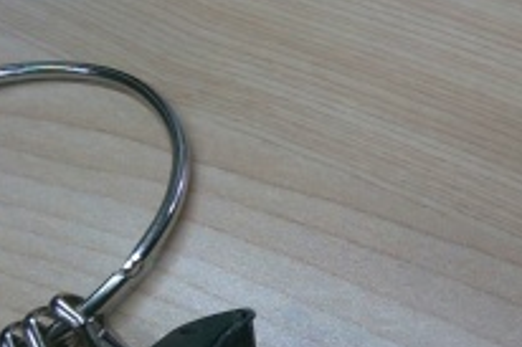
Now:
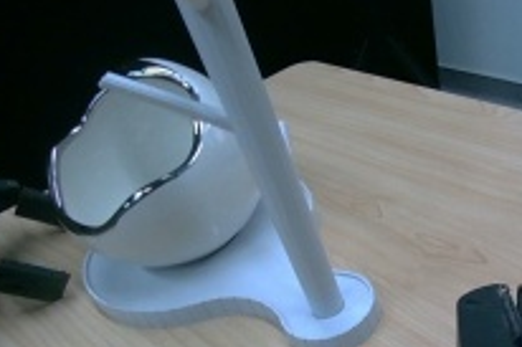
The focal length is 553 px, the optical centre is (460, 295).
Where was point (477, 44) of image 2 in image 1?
out of view
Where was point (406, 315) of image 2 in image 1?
out of view
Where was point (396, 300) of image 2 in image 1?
out of view
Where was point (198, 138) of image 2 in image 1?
out of view
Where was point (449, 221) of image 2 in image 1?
out of view
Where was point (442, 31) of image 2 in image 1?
out of view
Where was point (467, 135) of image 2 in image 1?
out of view
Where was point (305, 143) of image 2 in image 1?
out of view
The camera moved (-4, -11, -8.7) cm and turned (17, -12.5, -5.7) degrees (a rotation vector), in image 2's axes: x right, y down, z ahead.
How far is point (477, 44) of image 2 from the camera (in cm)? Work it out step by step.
In image 1: out of view, so can't triangulate
Estimated depth ≈ 177.5 cm
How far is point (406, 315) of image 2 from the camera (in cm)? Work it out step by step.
In image 1: out of view, so can't triangulate
Estimated depth ≈ 33.7 cm
